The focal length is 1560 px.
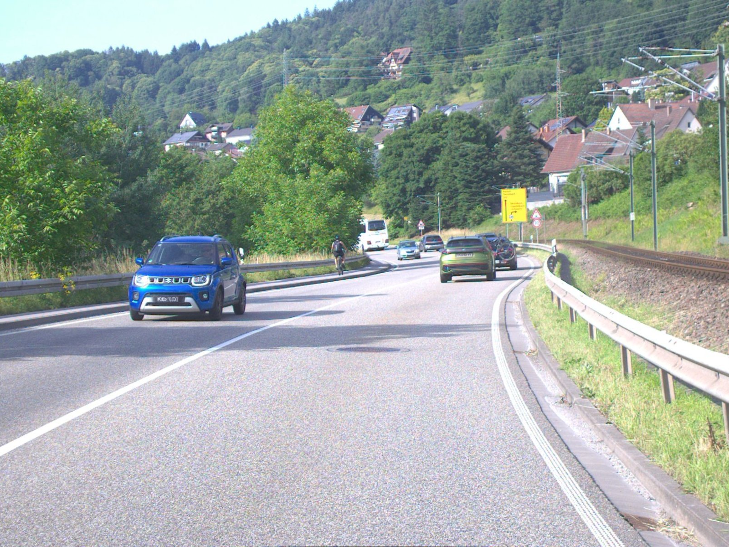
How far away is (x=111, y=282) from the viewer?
37.9 m

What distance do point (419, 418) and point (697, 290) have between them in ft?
38.2

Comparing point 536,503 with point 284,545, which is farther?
point 536,503

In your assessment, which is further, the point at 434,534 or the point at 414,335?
the point at 414,335

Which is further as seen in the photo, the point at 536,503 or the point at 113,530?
the point at 536,503

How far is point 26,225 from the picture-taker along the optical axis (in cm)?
3455

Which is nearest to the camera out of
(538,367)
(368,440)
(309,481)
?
(309,481)

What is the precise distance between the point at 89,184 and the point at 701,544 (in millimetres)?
28870

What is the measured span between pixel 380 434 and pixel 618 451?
176 cm

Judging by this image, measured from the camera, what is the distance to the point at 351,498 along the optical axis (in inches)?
350

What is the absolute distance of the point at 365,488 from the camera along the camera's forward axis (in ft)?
30.3

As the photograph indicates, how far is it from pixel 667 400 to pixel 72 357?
7844 mm

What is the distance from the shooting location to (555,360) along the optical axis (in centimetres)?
1854

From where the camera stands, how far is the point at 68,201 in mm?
35613

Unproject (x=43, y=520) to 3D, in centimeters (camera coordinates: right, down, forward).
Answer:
(-166, 127, 808)

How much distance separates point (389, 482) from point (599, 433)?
310 cm

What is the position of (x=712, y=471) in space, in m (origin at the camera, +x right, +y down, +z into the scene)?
(2.03, 1.15, 9.11)

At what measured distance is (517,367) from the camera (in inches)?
686

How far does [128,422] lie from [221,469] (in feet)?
8.63

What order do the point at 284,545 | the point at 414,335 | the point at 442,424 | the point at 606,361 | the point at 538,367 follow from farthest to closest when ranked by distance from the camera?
the point at 414,335 → the point at 538,367 → the point at 606,361 → the point at 442,424 → the point at 284,545

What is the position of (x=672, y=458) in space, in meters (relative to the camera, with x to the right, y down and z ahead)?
(1.96, 1.17, 9.96)

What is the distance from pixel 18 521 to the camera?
8.02 m

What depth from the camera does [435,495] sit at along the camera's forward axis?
29.7 ft
